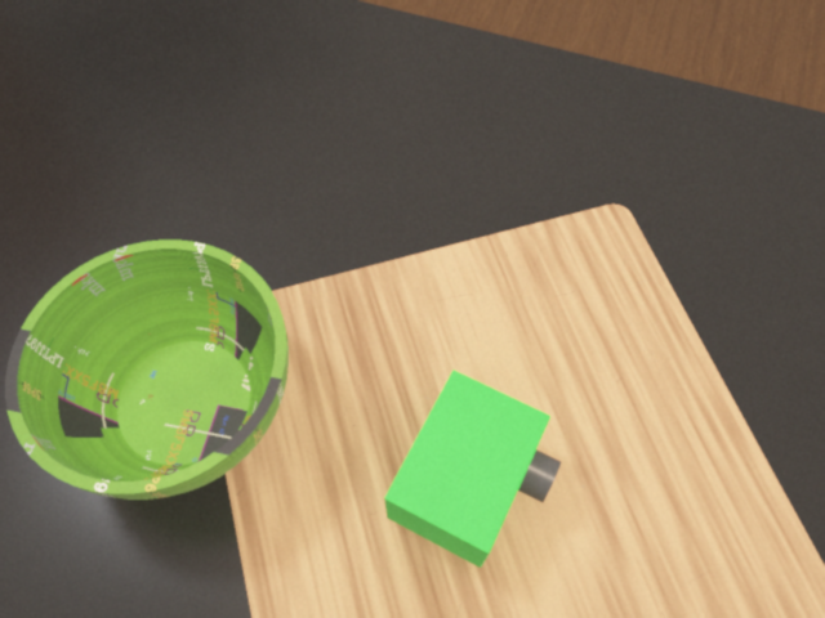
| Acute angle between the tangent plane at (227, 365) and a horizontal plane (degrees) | 0° |
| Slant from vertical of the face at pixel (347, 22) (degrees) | 90° |
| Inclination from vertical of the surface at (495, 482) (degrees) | 90° |
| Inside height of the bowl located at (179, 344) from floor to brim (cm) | 5.0 cm |
